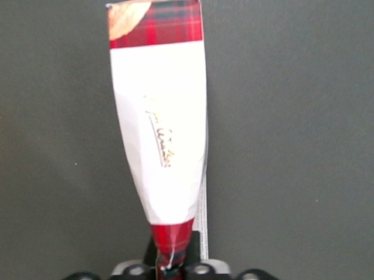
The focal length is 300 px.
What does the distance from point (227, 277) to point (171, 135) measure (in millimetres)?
61

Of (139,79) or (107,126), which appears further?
(107,126)

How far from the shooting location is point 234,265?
0.207 metres

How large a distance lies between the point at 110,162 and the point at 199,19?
12.9cm

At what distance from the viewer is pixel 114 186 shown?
21.3 cm

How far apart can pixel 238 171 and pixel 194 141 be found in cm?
9.4

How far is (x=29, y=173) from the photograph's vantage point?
21.9 cm

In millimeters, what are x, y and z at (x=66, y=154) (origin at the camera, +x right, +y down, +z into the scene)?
(-86, 11, 216)

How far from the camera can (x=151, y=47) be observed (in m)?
0.115

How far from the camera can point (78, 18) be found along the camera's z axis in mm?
212

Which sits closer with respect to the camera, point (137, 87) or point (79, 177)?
point (137, 87)

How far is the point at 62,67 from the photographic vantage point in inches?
8.42

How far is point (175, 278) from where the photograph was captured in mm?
121

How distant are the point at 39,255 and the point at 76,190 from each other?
0.057 m

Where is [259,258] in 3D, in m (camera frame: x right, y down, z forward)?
(0.050, 0.083, 0.205)

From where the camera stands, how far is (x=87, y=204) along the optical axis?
21.6 cm

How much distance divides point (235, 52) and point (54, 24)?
128 millimetres

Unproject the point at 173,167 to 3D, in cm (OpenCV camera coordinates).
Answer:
(-0.5, 1.1, 11.8)

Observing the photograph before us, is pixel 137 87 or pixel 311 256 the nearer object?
pixel 137 87

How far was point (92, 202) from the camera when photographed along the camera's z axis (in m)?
0.215

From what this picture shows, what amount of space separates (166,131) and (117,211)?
0.118 m
